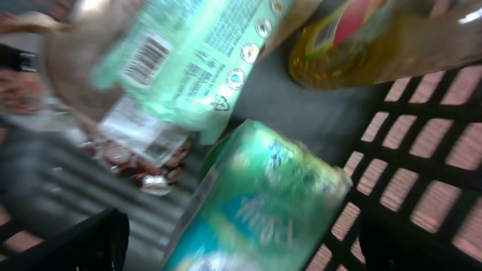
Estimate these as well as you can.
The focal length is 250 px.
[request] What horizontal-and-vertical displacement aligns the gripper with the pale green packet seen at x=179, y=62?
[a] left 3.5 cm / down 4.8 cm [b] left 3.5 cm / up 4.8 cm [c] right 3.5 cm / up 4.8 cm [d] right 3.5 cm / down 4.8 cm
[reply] [b] left 3.5 cm / up 4.8 cm
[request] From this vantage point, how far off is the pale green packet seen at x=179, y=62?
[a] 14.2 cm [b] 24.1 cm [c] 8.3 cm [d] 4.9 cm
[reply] [a] 14.2 cm
